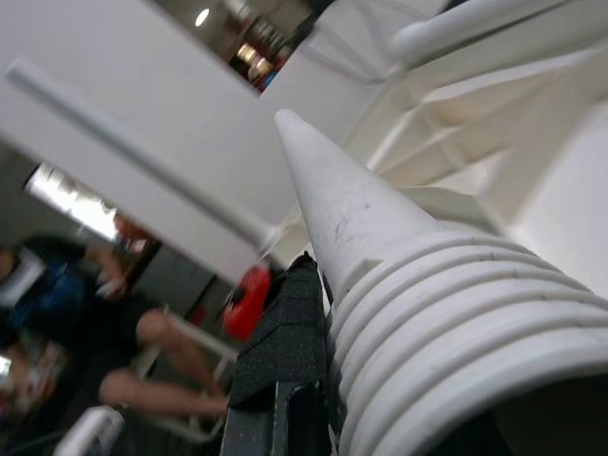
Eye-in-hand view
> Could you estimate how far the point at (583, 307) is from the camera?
6.5 centimeters
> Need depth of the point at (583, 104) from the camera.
24.1 centimeters
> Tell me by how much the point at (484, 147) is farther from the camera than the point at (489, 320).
22.8 centimeters
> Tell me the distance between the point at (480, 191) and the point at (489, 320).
19.8 centimeters
